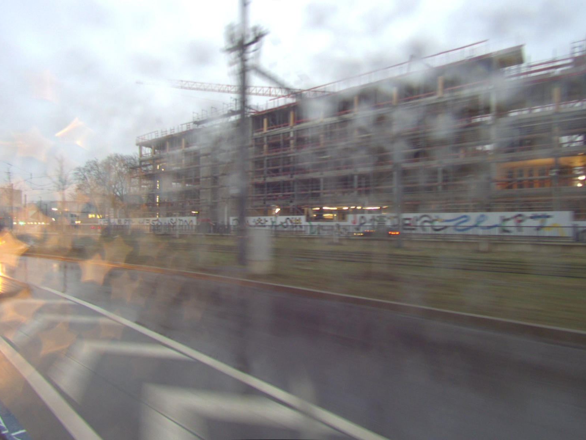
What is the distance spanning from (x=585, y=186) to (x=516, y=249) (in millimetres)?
19631

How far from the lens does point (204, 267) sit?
1083 cm

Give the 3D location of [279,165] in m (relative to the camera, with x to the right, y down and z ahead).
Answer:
(-2.10, -7.94, 55.03)

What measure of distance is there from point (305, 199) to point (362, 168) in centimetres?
973

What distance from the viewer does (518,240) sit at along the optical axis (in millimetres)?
27541

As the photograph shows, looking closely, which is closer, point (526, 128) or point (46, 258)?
point (46, 258)

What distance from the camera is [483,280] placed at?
10334 millimetres

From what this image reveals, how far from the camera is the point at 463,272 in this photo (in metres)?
12.4

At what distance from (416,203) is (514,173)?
11325 mm

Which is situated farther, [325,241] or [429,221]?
[429,221]

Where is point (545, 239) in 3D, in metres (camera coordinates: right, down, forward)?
(17.86, 1.36, 26.69)

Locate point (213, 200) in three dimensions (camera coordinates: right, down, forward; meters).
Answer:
(-14.06, -3.33, 63.90)

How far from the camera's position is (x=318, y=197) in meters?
52.2

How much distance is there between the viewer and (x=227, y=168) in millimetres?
64429

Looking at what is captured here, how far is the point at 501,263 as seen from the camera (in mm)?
15067

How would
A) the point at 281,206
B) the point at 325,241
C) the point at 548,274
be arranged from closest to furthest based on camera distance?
the point at 548,274, the point at 325,241, the point at 281,206

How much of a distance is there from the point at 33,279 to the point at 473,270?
13450 mm

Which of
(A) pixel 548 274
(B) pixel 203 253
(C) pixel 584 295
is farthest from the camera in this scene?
(B) pixel 203 253

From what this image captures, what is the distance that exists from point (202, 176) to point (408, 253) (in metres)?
51.6

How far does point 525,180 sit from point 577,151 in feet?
37.4

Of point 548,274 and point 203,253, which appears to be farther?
point 203,253

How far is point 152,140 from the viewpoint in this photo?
253 ft

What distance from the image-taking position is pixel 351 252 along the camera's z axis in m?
20.6
